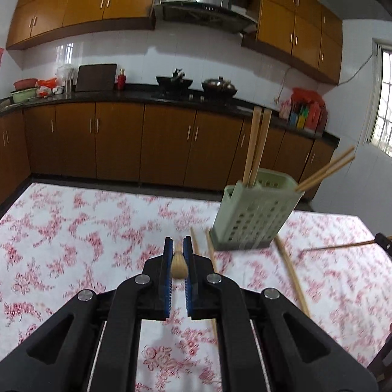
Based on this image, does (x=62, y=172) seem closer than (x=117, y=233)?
No

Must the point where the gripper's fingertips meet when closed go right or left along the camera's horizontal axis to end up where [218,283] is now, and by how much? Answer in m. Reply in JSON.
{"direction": "right", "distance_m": 0.023}

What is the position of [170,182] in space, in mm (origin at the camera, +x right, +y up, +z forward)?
(-214, 112, 1575)

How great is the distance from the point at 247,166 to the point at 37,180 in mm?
1903

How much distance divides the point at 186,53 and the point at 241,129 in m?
0.96

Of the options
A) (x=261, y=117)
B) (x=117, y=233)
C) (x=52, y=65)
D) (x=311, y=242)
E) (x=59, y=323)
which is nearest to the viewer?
(x=59, y=323)

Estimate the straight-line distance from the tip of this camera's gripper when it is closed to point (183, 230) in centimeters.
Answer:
22.9

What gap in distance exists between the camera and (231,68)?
1552 mm

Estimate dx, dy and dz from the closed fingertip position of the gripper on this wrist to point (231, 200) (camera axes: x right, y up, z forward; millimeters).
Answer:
(67, 29, 154)

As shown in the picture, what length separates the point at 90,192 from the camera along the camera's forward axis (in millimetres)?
380

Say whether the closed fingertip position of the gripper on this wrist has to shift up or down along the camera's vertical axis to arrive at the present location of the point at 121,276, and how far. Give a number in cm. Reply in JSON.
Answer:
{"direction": "down", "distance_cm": 8.6}

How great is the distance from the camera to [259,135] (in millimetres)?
188

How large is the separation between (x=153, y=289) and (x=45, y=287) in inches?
9.56

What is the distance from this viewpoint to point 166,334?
0.611 feet

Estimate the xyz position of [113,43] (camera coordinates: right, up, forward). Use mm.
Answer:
(-761, 1516, 1236)

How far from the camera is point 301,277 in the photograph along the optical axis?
0.30 metres

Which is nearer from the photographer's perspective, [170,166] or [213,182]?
[170,166]

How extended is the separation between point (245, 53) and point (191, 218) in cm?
194.5

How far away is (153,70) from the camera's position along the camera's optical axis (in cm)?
147.5

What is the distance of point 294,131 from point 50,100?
2098 millimetres

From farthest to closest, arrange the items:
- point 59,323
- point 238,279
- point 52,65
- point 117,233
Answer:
point 52,65
point 117,233
point 238,279
point 59,323

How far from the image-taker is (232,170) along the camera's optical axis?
1577 mm

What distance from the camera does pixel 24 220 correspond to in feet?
0.83

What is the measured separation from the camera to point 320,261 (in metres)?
0.35

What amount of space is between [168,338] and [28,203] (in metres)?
0.40

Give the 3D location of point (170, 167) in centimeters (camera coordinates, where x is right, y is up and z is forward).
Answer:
(-20.3, 22.7, 149.5)

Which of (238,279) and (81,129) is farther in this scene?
(81,129)
